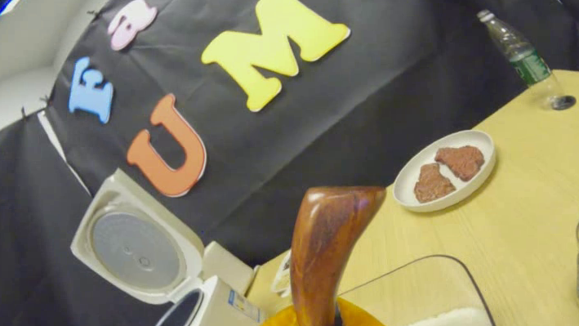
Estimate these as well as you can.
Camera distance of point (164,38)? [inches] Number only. 28.1
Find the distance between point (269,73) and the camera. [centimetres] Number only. 67.6
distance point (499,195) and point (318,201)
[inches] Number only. 12.8
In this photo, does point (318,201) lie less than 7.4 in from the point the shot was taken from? yes
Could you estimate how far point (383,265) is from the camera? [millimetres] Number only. 341
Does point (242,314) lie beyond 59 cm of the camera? no
